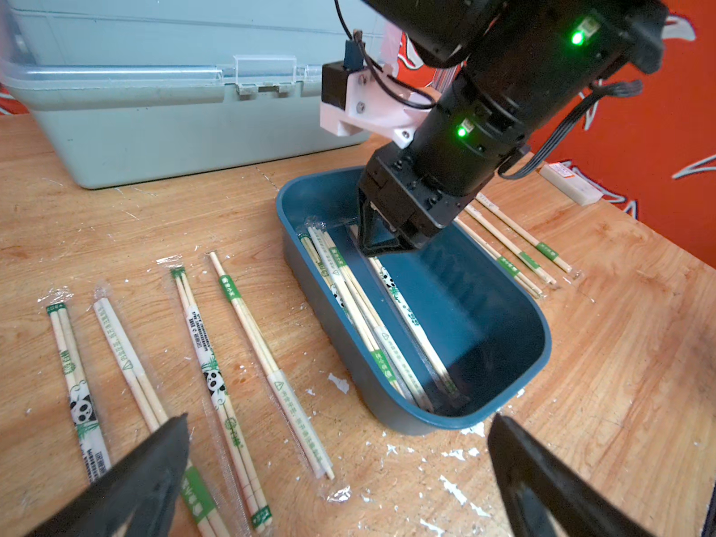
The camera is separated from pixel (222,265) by 28.5 centimetres.
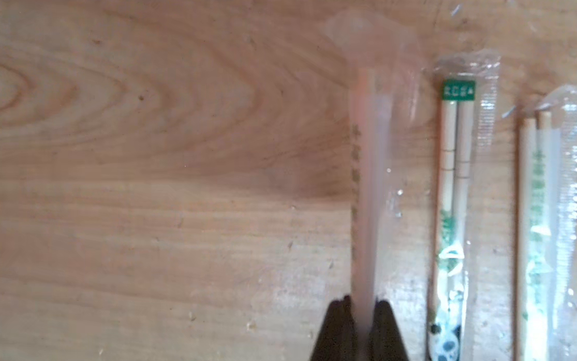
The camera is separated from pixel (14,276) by 16.9 centimetres.
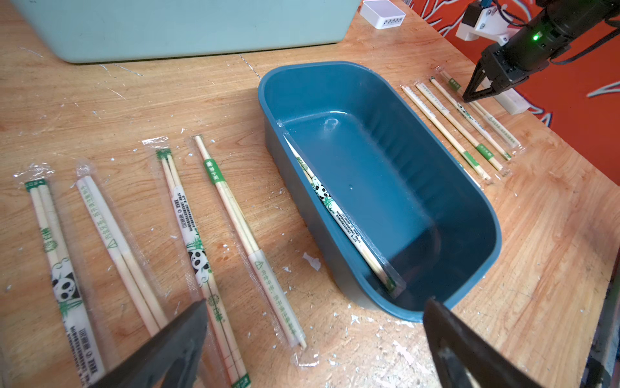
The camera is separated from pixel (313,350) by 16.8 centimetres.
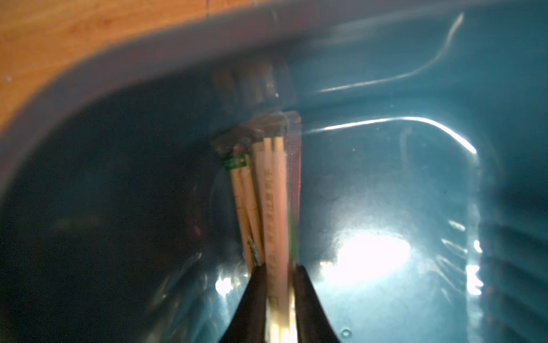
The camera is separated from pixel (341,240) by 9.5 centimetres.
